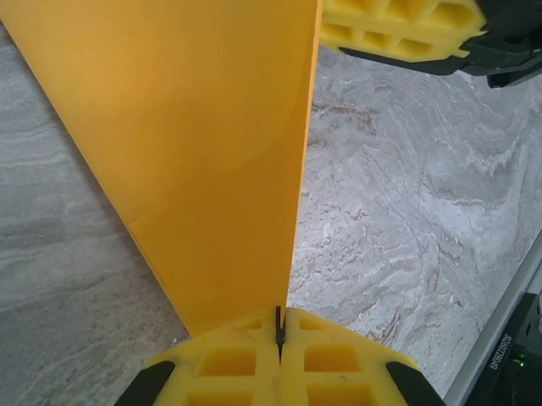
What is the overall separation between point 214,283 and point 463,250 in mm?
208

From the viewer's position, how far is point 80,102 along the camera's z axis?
8.7cm

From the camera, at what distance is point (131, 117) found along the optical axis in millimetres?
94

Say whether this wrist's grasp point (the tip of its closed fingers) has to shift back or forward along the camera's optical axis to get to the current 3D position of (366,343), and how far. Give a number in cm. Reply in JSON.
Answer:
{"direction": "back", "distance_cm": 2.3}

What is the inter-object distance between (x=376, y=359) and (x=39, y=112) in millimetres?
96

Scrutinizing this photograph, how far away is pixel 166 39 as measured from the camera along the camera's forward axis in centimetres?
9.4

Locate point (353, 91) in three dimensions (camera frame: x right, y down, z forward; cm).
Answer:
(3.8, -5.5, 16.2)

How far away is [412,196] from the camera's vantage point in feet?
0.65

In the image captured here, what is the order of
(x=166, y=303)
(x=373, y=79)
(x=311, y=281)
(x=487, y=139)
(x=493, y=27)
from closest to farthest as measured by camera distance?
(x=493, y=27) < (x=166, y=303) < (x=311, y=281) < (x=373, y=79) < (x=487, y=139)

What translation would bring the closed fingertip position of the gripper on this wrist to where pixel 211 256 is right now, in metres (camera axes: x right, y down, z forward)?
(-0.021, -0.018, 0.012)

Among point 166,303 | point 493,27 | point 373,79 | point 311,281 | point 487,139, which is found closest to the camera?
point 493,27

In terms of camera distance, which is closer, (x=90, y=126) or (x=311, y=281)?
(x=90, y=126)

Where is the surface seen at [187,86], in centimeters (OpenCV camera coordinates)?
(-2.6, -3.5, 9.8)

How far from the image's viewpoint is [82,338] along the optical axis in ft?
0.29

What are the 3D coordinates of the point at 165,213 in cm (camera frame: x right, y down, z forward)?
(-3.3, 0.3, 10.1)

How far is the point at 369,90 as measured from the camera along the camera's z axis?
0.560ft

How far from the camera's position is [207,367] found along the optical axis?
0.219 ft

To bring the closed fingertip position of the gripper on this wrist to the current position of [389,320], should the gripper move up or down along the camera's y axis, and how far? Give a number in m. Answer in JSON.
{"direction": "down", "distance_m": 0.028}

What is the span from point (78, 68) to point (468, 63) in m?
0.11

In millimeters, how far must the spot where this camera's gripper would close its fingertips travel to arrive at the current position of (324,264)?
59

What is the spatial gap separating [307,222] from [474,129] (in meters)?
0.20

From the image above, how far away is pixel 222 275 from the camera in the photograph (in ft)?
0.35

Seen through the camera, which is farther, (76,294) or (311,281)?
(311,281)

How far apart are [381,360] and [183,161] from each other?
0.07 metres

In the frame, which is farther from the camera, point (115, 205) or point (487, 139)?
point (487, 139)

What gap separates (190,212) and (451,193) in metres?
0.20

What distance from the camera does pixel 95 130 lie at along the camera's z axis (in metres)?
0.09
